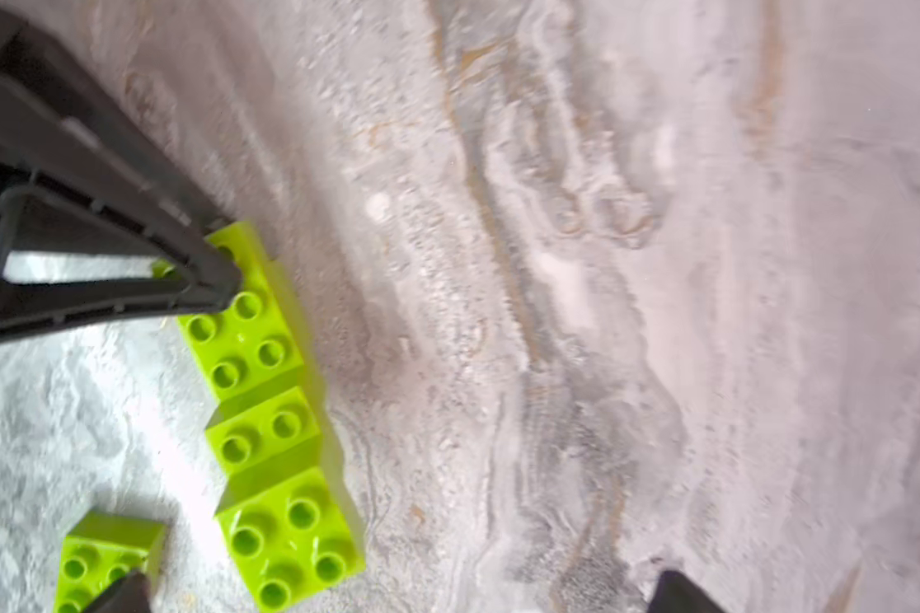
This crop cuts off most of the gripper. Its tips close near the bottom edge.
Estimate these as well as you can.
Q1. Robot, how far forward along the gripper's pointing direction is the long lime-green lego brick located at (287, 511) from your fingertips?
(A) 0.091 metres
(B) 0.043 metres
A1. B

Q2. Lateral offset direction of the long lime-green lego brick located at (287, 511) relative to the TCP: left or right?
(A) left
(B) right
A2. A

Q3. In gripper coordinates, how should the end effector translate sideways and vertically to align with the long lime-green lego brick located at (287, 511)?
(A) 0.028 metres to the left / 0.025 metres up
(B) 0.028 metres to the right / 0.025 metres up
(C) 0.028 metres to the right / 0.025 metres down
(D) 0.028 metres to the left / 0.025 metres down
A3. D

